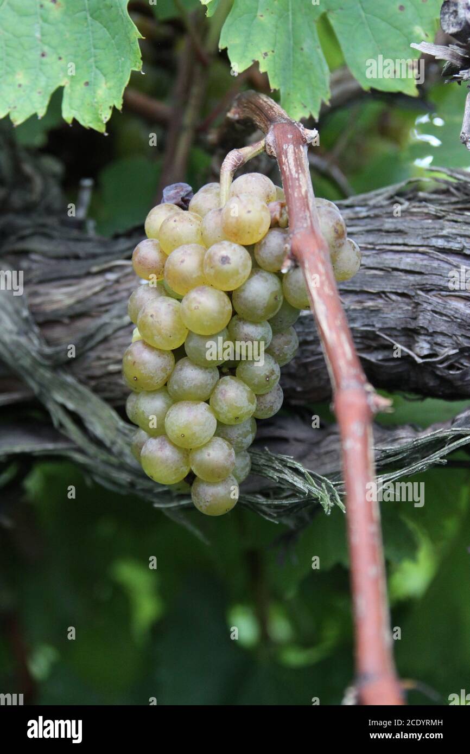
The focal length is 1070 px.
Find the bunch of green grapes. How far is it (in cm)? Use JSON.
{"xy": [216, 333], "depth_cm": 33.1}
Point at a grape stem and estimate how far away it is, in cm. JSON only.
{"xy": [344, 399], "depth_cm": 25.8}
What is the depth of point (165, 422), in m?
0.340
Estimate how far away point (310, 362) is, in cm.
40.6
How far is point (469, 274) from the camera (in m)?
0.385
